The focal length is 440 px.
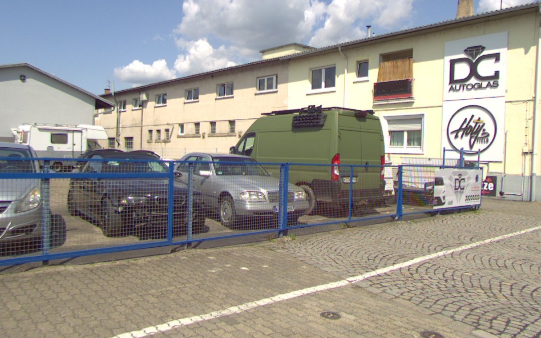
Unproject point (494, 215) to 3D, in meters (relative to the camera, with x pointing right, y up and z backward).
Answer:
(5.89, -1.18, -12.20)

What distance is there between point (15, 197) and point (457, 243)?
7059mm

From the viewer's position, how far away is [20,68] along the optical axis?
30013 mm

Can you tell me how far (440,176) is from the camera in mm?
11780

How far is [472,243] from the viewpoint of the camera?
8035 millimetres

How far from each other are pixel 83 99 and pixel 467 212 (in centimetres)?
2942

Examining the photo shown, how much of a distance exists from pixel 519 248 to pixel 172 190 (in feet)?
19.3

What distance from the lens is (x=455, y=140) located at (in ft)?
64.9

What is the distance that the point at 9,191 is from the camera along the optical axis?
535cm

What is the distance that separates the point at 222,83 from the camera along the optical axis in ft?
105

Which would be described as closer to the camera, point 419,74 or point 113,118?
point 419,74

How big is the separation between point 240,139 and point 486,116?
37.6 ft

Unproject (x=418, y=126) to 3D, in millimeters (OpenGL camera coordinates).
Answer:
(6881, 1889, -21213)

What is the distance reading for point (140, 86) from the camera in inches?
1518

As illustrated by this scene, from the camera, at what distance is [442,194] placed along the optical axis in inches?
469

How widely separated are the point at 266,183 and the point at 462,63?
14408 mm

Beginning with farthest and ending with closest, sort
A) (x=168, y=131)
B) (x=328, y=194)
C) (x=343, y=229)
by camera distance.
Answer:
(x=168, y=131) → (x=328, y=194) → (x=343, y=229)

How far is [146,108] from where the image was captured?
128 ft

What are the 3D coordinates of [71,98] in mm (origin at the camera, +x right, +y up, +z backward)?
(-15225, 5157, -32617)

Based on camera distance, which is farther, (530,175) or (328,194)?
(530,175)

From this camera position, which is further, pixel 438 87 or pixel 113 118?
pixel 113 118

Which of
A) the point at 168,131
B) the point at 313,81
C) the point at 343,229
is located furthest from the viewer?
the point at 168,131

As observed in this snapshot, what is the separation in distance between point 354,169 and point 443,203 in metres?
3.00
